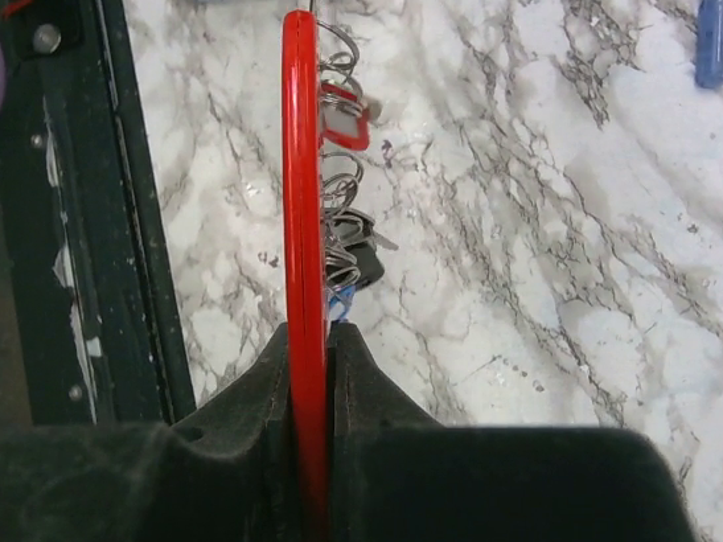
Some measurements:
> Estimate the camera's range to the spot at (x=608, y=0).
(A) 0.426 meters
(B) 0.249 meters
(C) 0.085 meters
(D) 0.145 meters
A
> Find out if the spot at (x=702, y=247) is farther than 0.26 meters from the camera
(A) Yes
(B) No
A
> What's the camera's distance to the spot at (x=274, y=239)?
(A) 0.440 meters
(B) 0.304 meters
A
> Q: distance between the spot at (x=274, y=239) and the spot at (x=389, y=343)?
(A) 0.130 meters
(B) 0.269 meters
A
